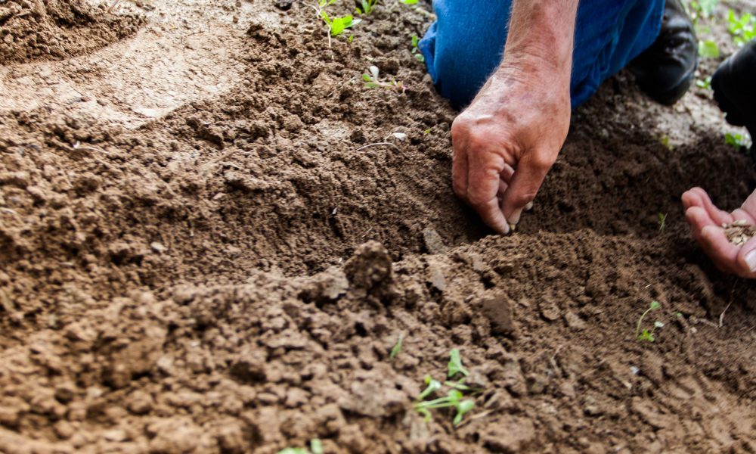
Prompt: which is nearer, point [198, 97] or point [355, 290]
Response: point [355, 290]

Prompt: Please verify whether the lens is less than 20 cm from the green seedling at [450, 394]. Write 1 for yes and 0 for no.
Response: 0

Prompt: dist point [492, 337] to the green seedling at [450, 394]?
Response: about 7 cm

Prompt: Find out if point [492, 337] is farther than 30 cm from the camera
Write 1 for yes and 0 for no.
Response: 1

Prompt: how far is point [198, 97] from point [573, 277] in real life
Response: about 40 cm

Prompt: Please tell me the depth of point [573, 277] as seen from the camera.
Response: about 63 cm

